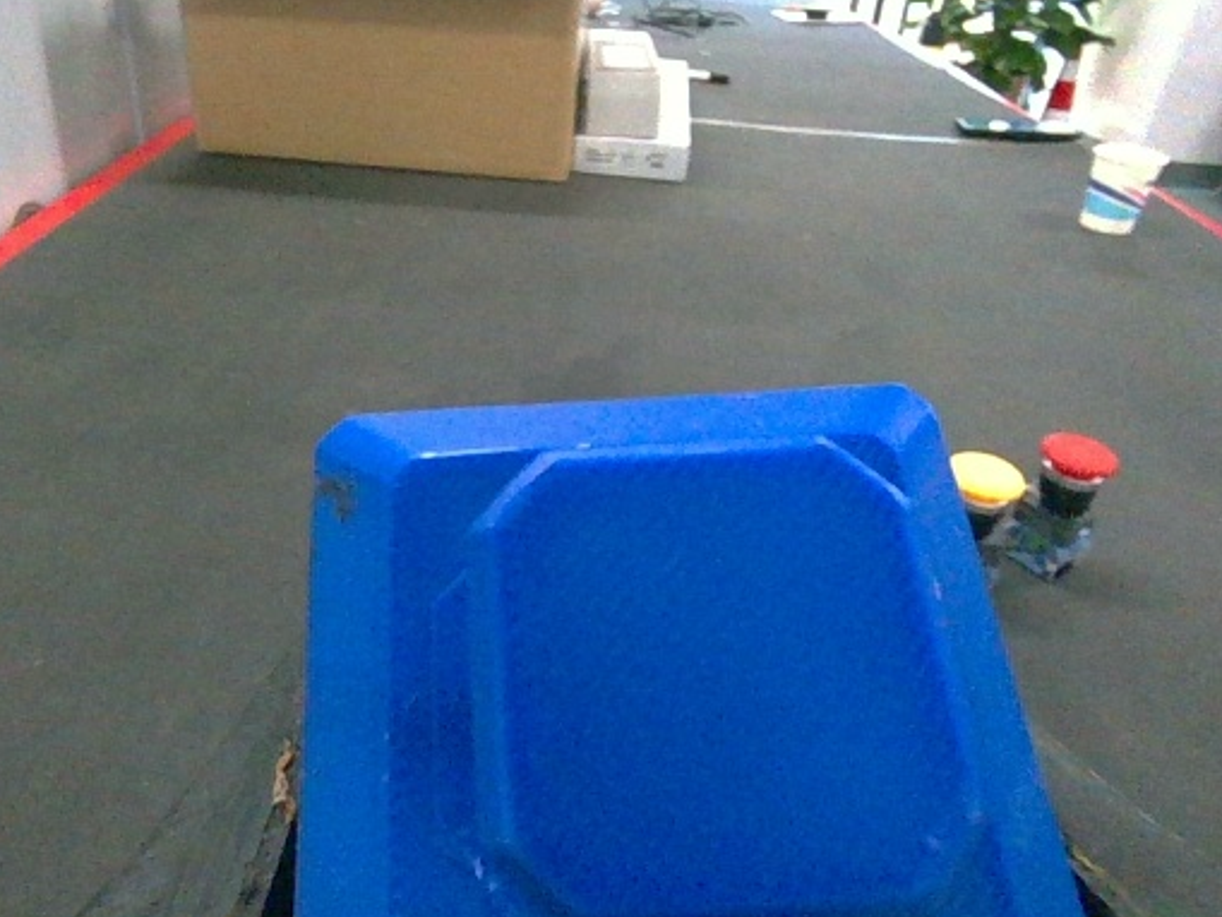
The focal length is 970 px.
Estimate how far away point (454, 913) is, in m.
0.06
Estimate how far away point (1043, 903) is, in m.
0.06
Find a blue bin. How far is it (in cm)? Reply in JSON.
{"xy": [663, 678], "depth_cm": 6.4}
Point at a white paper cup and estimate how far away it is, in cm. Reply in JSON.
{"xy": [1127, 166], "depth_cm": 108.0}
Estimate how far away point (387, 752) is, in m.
0.06
